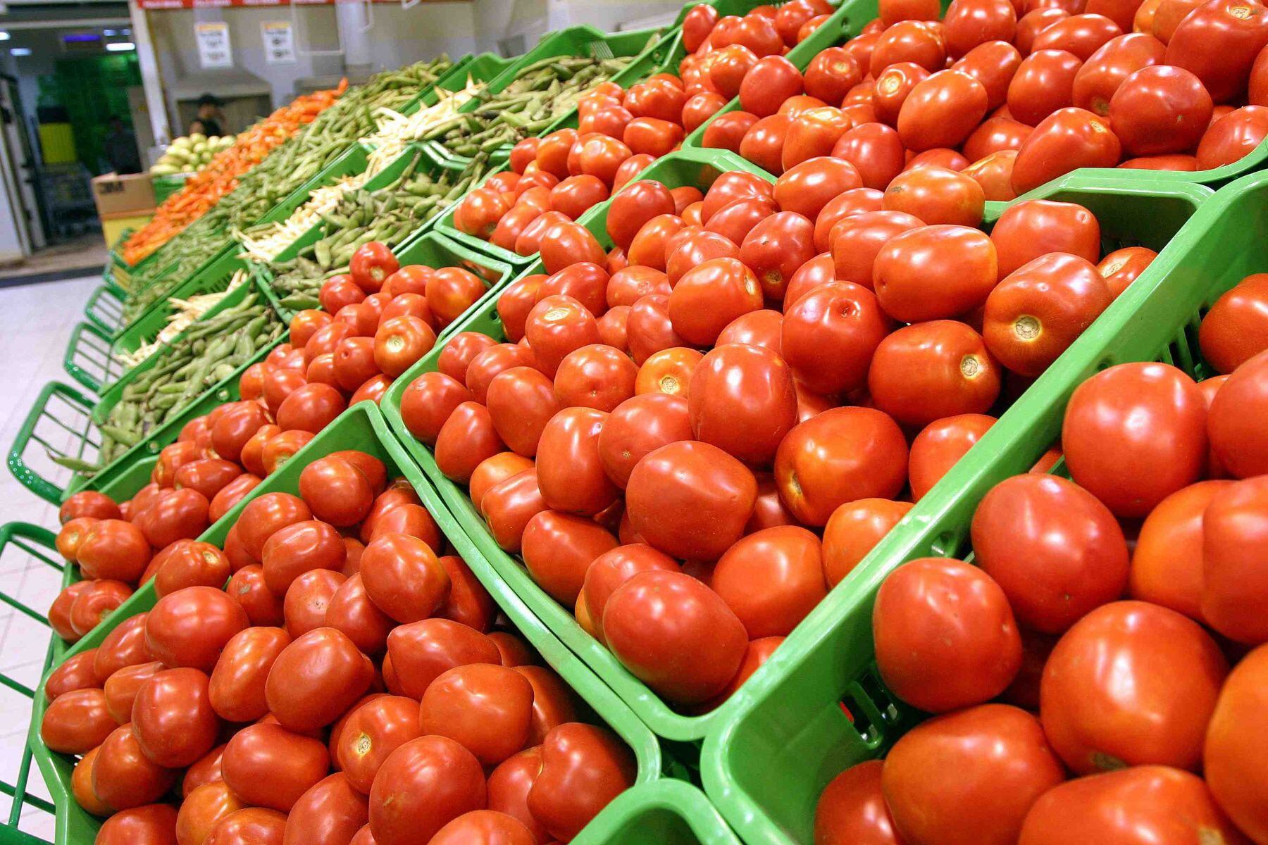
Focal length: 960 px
Compared with the pile of tomato seen at x=746, y=397, is the tomato seen at x=1130, y=688 closer to the camera? Yes or no? -> yes
From the camera, how far is point x=809, y=586, in mm? Reply in plain English. -> About 440 mm from the camera.
Is point x=895, y=289 in front of point x=72, y=724, as seen from the camera? Yes or no? -> yes
Estimate, in the real 3D scene, the distance from the tomato seen at x=1130, y=688 to the pile of tomato seen at x=746, y=397. Answer in mm. Reply in plain English. -> Estimated: 220 mm.
Point x=72, y=724 to point x=667, y=617, how far, in mm? Reply in plain English. -> That's roughly 485 mm.
From the camera, how far is point x=667, y=617, in mm? Reply in plain English. -> It's roughly 406 mm from the lens.
